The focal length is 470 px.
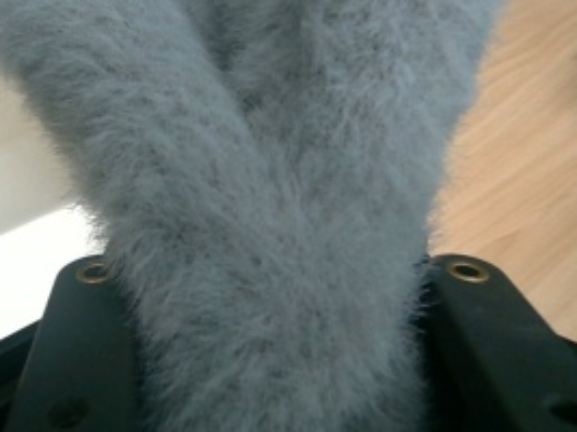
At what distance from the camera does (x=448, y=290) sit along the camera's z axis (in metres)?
0.078

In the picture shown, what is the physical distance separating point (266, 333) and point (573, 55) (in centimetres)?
57.7

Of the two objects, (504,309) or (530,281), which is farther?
(530,281)

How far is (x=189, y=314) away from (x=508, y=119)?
0.457m

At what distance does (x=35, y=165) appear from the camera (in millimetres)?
285

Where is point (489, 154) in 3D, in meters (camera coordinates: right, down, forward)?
(0.170, -0.053, 0.429)

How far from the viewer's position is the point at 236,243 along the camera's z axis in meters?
0.062

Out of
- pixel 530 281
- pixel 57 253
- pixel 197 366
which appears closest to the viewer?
pixel 197 366

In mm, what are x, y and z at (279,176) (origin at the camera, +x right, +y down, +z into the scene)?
(-1, -6, 65)

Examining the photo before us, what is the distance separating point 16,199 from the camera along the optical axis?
27.4 centimetres

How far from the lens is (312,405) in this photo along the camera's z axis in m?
0.062

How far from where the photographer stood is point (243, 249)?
2.45 inches

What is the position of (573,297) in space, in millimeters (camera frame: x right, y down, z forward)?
(222, 64, 404)

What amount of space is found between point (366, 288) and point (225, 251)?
0.066 ft

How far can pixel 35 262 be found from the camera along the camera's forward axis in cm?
26.6

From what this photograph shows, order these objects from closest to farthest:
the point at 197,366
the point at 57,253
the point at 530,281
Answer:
the point at 197,366 → the point at 57,253 → the point at 530,281

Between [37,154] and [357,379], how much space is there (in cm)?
29.0

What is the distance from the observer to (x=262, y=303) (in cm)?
6.2

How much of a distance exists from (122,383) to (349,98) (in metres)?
0.047

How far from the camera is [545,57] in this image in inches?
19.95

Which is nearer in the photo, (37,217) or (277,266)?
(277,266)

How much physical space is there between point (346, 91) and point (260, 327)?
3.4 cm

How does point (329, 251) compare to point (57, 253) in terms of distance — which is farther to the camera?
point (57, 253)
